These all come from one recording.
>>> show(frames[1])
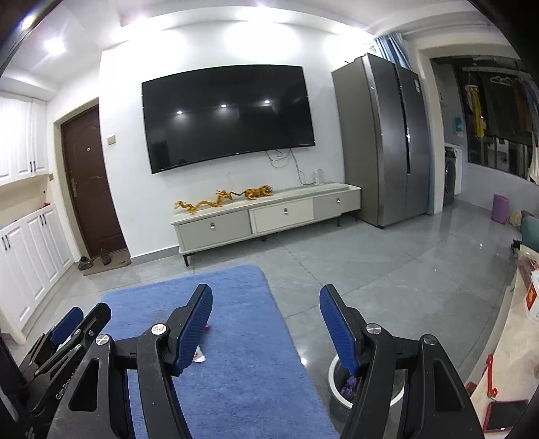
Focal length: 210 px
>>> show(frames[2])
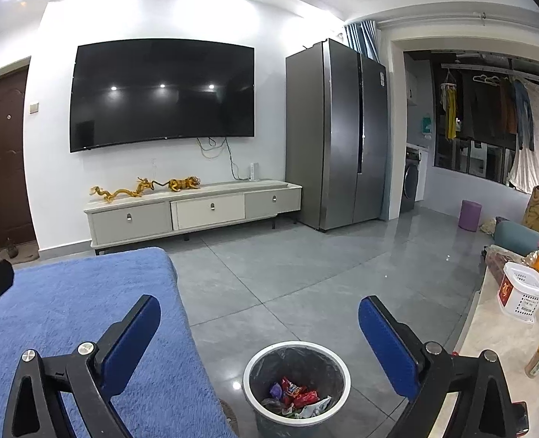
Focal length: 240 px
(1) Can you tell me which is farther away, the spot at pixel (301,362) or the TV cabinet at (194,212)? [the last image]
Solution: Checking the spot at pixel (301,362) against the TV cabinet at (194,212), the farther from the camera turns out to be the TV cabinet at (194,212).
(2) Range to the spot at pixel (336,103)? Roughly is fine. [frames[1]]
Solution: In camera coordinates, the spot at pixel (336,103) has a depth of 1.9 m.
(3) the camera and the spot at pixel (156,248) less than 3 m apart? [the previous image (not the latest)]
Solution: yes
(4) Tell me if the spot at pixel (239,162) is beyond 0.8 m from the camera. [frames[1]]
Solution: yes
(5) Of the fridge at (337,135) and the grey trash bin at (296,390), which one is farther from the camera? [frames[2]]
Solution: Looking at the grey trash bin at (296,390) and the fridge at (337,135), the one further back is the fridge.
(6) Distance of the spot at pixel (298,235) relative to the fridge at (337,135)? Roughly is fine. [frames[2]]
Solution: The segment joining the fridge at (337,135) and the spot at pixel (298,235) has a length of 0.9 m.
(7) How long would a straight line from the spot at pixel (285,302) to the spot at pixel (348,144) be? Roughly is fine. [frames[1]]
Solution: The straight-line distance between the spot at pixel (285,302) and the spot at pixel (348,144) is 1.8 m.
